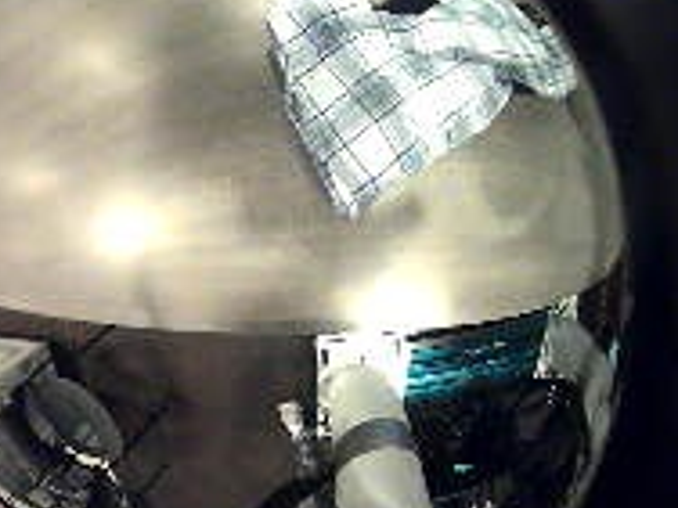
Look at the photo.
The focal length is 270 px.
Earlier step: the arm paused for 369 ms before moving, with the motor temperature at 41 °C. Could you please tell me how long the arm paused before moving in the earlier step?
The arm paused for 369 ms before moving.

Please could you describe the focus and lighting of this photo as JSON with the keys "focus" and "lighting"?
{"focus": "blurry", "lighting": "uneven, with bright glare spots"}

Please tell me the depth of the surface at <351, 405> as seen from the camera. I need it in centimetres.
Approx. 32.6 cm.

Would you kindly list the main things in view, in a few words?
Checkered cloth, shiny tabletop, pale robot arm part, dark floor

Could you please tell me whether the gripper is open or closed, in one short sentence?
I can't tell whether the gripper is open or closed, because its fingers aren't clearly visible.

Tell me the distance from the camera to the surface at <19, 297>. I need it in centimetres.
Approx. 20.1 cm.

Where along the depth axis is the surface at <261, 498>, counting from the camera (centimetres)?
Approx. 142.2 cm.

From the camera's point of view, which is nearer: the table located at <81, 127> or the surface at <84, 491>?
The table located at <81, 127>.

